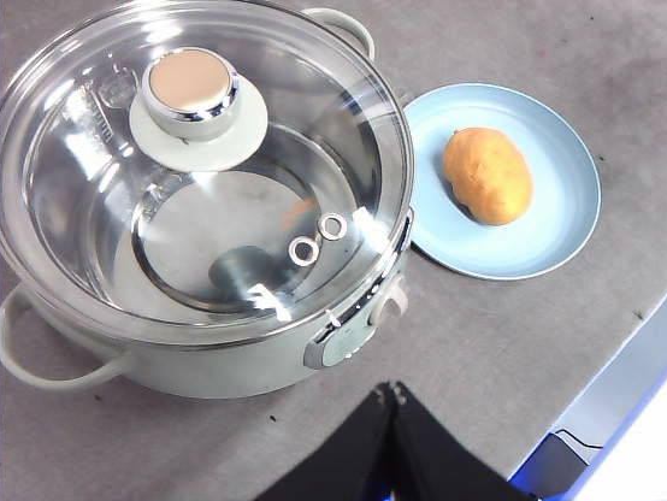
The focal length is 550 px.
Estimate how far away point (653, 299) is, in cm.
47.8
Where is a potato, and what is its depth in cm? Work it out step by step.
Pixel: (484, 168)
Endpoints: (466, 129), (511, 221)
Apparent size = sqrt((511 - 466)^2 + (221 - 129)^2) = 102 px
Actual size ≈ 8.7 cm
Depth = focal length * actual size / apparent size = 550 * 8.7 / 102 = 46.9 cm
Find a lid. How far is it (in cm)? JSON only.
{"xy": [206, 168], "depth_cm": 28.8}
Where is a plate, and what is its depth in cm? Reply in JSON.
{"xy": [524, 247], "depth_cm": 47.8}
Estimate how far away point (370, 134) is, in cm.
36.5
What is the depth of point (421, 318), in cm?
44.8
